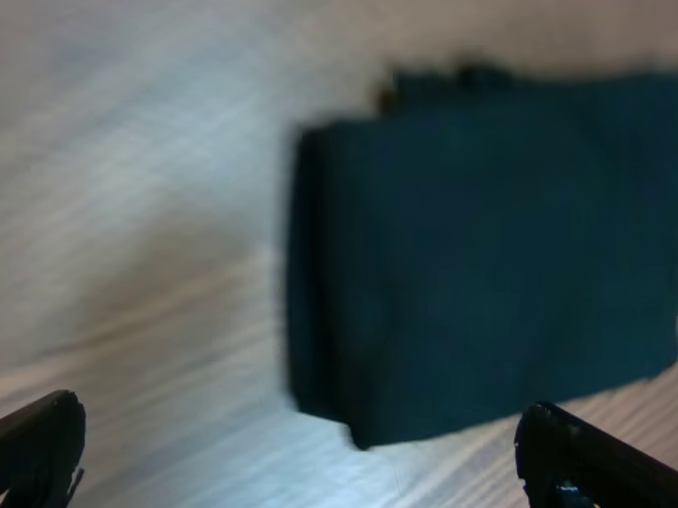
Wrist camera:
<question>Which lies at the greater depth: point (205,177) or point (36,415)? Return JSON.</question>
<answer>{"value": "point (205,177)"}</answer>
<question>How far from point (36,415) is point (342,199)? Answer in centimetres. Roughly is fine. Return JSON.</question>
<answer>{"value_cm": 16}</answer>
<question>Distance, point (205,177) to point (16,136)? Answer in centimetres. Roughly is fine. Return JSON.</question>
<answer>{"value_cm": 9}</answer>
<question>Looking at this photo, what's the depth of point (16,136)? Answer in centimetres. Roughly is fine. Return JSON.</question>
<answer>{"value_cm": 20}</answer>
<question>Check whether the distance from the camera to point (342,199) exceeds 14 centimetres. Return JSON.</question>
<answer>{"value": true}</answer>
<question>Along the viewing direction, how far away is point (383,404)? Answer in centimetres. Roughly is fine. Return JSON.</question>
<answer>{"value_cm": 23}</answer>
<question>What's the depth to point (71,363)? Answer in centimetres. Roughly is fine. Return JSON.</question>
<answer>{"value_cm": 21}</answer>
